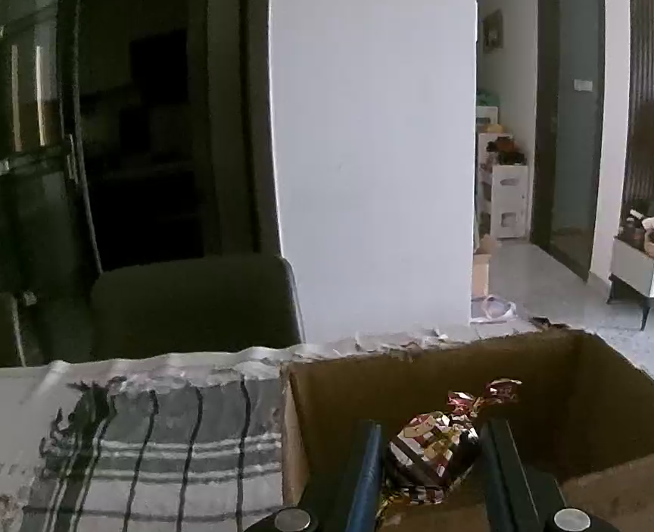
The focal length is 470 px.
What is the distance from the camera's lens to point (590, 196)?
2.557 m

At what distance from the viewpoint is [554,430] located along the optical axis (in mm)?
338

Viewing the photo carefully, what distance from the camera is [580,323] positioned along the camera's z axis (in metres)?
2.046

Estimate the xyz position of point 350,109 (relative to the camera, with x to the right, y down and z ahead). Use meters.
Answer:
(0.051, -0.441, 1.267)

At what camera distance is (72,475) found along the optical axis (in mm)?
419

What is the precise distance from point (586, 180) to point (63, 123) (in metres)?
2.834

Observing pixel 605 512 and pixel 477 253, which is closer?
pixel 605 512

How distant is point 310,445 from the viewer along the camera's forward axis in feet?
1.065

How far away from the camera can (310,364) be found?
1.003ft

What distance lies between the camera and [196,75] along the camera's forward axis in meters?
1.427

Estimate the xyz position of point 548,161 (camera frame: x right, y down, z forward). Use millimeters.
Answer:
(1600, -818, 3119)

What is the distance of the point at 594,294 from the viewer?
234.2cm

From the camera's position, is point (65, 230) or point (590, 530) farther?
point (65, 230)

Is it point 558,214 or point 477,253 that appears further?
point 558,214

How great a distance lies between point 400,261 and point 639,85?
1701mm

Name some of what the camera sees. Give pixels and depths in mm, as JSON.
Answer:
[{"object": "cardboard box", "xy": [596, 399], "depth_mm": 296}, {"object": "foil candy", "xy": [433, 458], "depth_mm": 112}]

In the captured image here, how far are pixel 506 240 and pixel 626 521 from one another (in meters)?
3.463

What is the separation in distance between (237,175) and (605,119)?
200.8 cm
